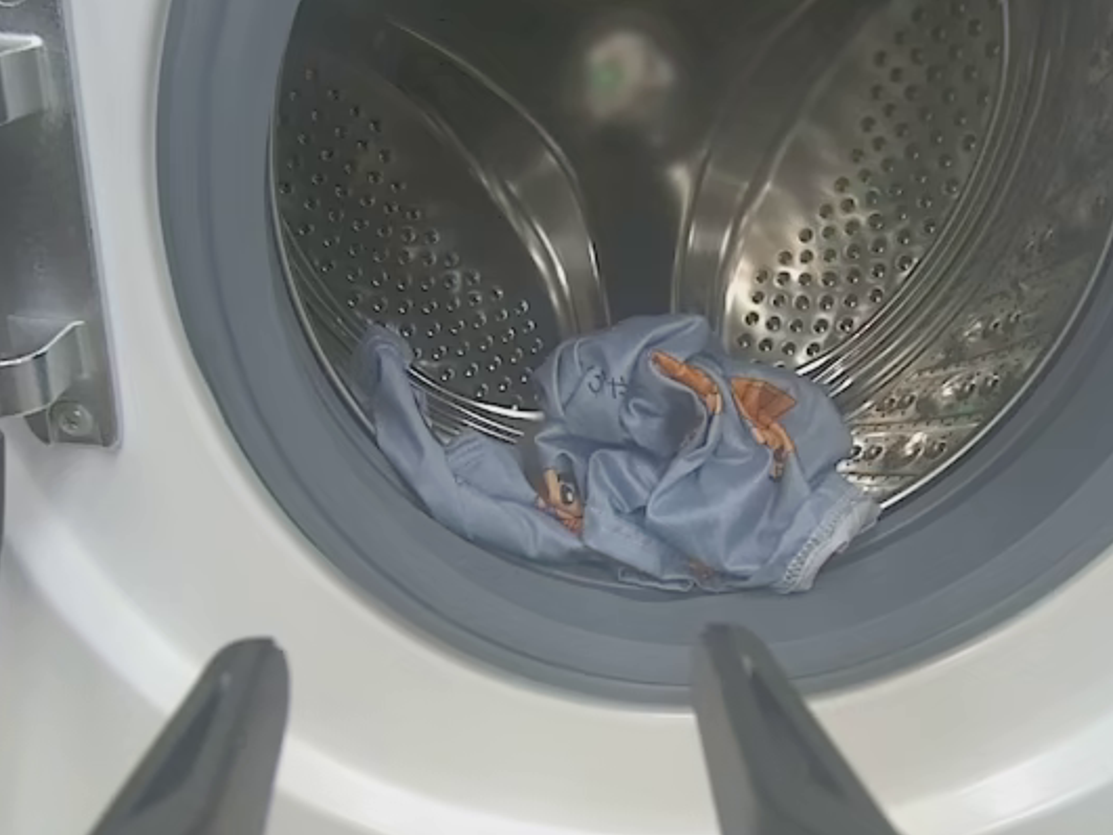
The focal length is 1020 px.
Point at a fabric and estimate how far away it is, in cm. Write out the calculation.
Position in the image: (671, 485)
Endpoints: (380, 446), (843, 455)
Size in the image = √((843 - 380)² + (455 - 446)²) = 463 px
Real size ≈ 19.5 cm
Distance from the camera = focal length × real size / size in the image = 1020 × 19.5 / 463 = 43.0 cm
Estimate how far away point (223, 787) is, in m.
0.09
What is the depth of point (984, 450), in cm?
40.1
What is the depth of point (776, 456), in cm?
42.4
